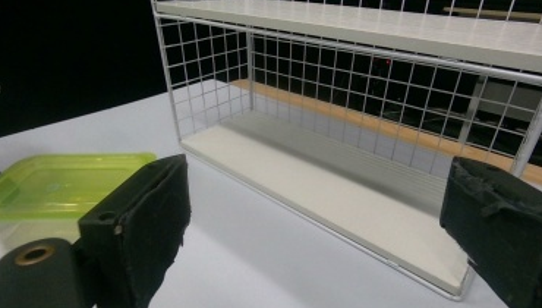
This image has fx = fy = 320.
Tell me if the rack near (355, 33) is beyond 19 in from the camera. (yes/no) -> no
Which is nearer to the camera, would you say: the container near (46, 184) or the spot at (100, 27)? -> container near (46, 184)
How much distance separates the camera from the spot at (197, 209)? Give it in inches. Round it. Number only. -> 14
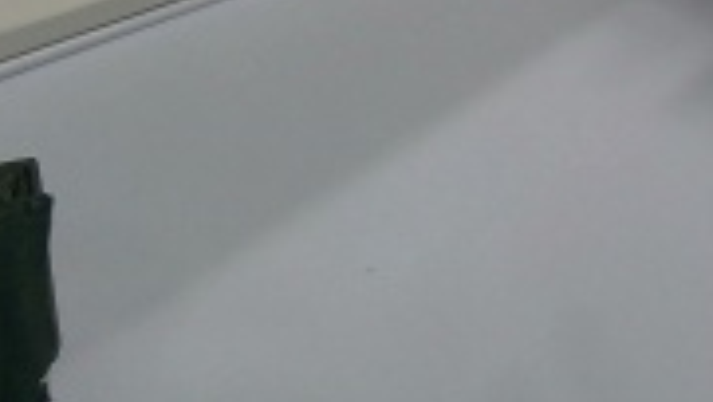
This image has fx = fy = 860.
Tell me if the spot at (281, 68) is beyond 20 in from the camera. (yes/no) -> no
Which is nearer to the camera, would you say: the spot at (167, 325) or the spot at (348, 238)? -> spot at (167, 325)
How much distance separates the camera from the spot at (655, 100)? Give it in inches. Round it. Number only. -> 12
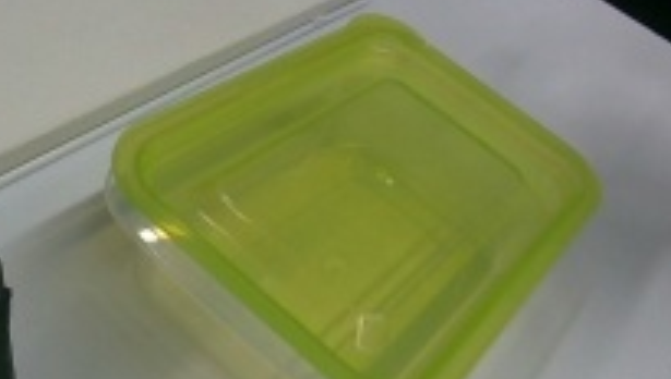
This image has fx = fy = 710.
Tell me if the container near (358, 204) is beyond 20 in from the camera. (yes/no) -> no
Which is nearer to the camera, would you say: the spot at (381, 236) or the spot at (548, 17)? -> spot at (381, 236)
How much distance separates the camera from the spot at (175, 227)? Give it in inches. Round it. Number only. -> 7
